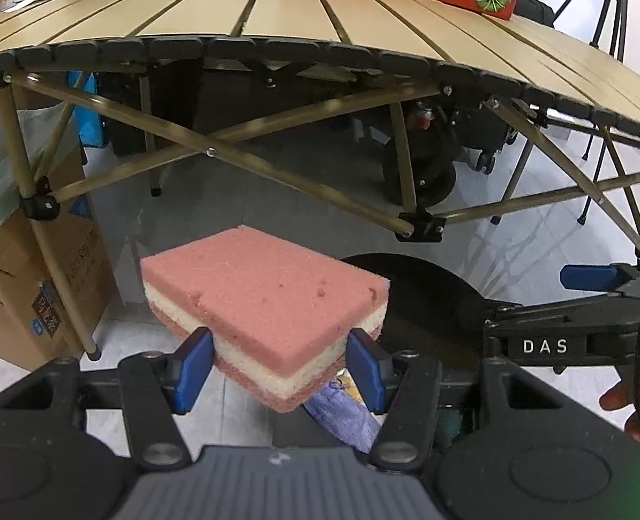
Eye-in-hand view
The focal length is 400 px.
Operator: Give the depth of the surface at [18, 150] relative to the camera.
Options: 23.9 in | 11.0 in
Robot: 11.0 in
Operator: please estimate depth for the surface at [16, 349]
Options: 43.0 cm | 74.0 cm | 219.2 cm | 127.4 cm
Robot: 43.0 cm
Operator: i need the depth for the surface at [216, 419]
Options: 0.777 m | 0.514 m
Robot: 0.514 m
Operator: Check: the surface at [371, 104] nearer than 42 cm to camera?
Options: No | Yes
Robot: Yes
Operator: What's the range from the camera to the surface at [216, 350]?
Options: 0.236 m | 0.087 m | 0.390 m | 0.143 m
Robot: 0.143 m
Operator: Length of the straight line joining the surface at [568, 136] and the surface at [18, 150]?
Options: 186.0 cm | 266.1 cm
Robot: 186.0 cm
